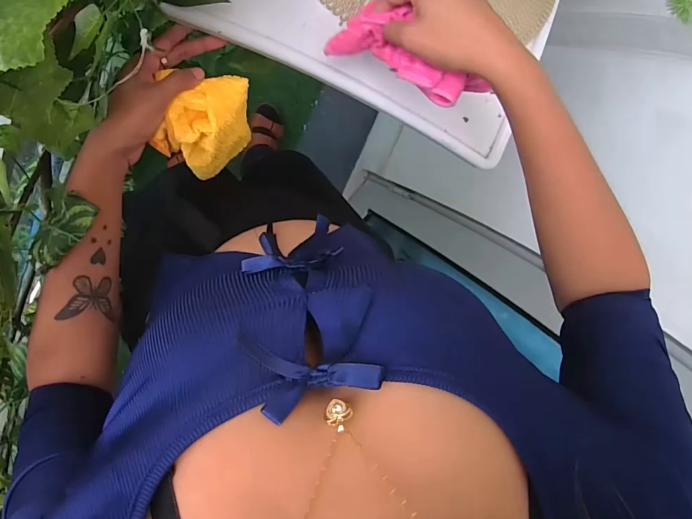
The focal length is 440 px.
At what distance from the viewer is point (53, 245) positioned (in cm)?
27.4

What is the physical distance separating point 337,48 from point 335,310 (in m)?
0.225

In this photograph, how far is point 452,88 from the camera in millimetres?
306

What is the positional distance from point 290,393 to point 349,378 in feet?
0.089

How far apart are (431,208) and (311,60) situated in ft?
2.491

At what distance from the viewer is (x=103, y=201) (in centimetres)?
30.0

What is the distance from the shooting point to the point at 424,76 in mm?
304

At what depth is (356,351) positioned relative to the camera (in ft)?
0.655

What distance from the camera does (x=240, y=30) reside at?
0.332 m

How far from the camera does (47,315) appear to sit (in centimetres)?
28.1

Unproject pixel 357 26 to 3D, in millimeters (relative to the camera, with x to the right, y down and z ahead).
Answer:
(15, -184, 311)

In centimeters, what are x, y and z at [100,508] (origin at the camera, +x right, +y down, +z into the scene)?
(-10.2, 10.7, 14.2)

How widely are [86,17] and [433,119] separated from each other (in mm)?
335

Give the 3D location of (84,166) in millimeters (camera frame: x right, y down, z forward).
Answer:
(-197, -76, 286)

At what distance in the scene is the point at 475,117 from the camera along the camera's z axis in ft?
1.474

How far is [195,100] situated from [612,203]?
1.109ft

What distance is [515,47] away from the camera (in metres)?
0.254
